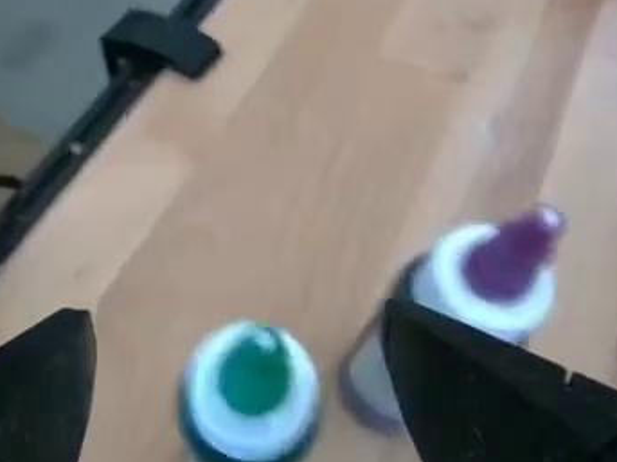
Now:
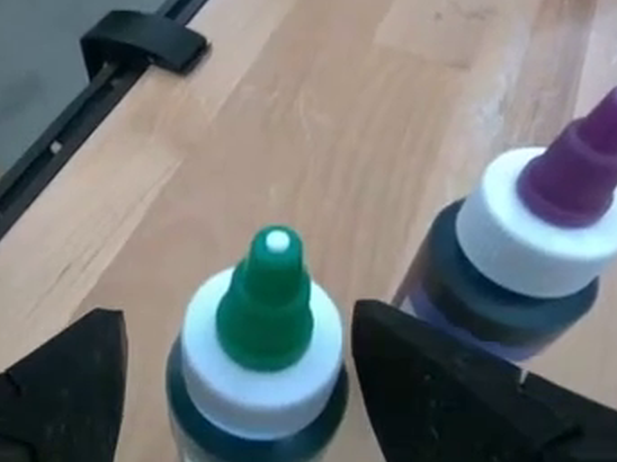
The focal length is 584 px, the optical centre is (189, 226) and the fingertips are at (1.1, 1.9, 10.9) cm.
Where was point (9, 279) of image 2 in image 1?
[34, 275]
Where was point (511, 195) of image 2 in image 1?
[456, 271]
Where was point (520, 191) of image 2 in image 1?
[463, 270]
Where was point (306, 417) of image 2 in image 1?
[279, 451]
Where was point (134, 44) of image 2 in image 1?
[149, 47]
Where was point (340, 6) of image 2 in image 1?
[349, 11]
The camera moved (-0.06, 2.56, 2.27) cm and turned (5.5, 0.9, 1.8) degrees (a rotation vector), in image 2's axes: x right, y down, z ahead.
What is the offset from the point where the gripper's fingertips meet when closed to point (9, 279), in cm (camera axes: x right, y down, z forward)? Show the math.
Same point in image 1: (34, 275)
Lens distortion: small
Corrected for the turn = (34, 275) rotated by (-5.5, -0.9, -1.8) degrees = (25, 338)
Shift in y = 338 - 279 = 59 px
Pixels from centre = 338 - 226 = 112 px
Depth = (focal length * move down - pixels from centre * move ahead) / shift = (584 * 2.56 - 112 * 2.27) / 59 = (1495.04 - 254.24) / 59 = 1240.8 / 59 = 21.0 cm
Right of the camera = (x - centre x) * depth / focal length = (9 - 189) * 21.0 / 584 = -6.5 cm
Down from the camera = (y - centre y) * depth / focal length = (279 - 226) * 21.0 / 584 = 1.9 cm
Offset = (right, down, depth) - fingertips = (-6.5, 1.9, 21.0) - (1.1, 1.9, 10.9) = (-7.6, 0.0, 10.1) cm
Would closing now pinch that exact spot? no
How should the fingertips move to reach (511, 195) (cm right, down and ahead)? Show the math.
Same point in image 1: (456, 271)
Lens distortion: small
Corrected for the turn = (456, 271) rotated by (-5.5, -0.9, -1.8) degrees = (450, 319)
Shift in y = 319 - 195 = 124 px
Pixels from centre = 319 - 226 = 93 px
Depth = (focal length * move down - pixels from centre * move ahead) / shift = (584 * 2.56 - 93 * 2.27) / 124 = (1495.04 - 211.11) / 124 = 1283.93 / 124 = 10.4 cm
Right of the camera = (x - centre x) * depth / focal length = (511 - 189) * 10.4 / 584 = 5.7 cm
Down from the camera = (y - centre y) * depth / focal length = (195 - 226) * 10.4 / 584 = -0.6 cm
Offset = (right, down, depth) - fingertips = (5.7, -0.6, 10.4) - (1.1, 1.9, 10.9) = (4.6, -2.5, -0.5) cm
Would closing now pinch that exact spot? no
